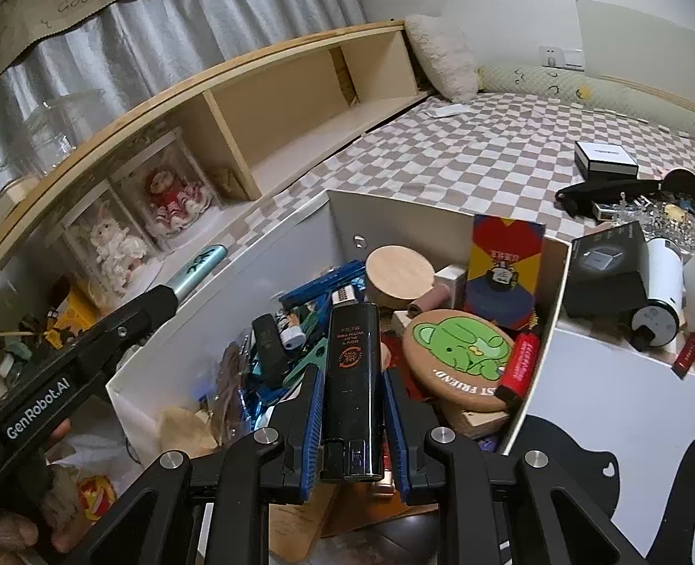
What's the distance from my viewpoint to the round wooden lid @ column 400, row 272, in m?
0.285
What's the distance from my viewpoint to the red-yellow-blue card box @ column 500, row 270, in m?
0.225
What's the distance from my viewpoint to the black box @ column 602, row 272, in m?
0.227
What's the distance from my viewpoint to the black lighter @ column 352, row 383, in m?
0.111
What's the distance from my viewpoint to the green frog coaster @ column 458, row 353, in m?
0.199
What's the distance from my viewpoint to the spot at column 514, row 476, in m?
0.061
